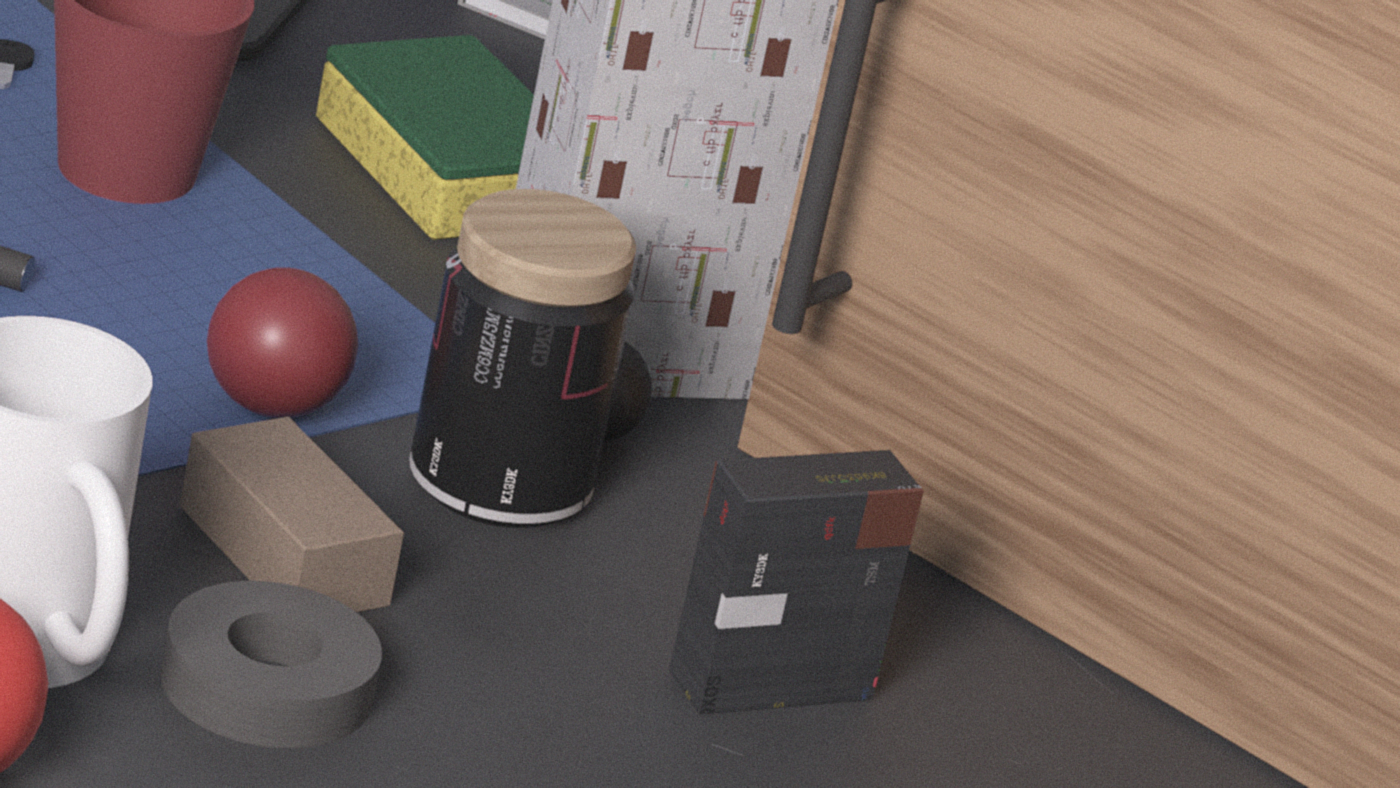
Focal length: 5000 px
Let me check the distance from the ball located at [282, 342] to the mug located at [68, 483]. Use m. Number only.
0.20
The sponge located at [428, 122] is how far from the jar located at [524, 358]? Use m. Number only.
0.26
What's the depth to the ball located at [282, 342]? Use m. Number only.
1.78
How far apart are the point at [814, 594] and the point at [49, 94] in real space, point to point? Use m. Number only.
0.47
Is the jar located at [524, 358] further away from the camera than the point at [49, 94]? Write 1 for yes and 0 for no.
0
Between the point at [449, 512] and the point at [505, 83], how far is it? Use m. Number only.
0.29
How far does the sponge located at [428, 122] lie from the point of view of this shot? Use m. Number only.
1.97
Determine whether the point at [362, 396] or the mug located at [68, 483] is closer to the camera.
mug located at [68, 483]
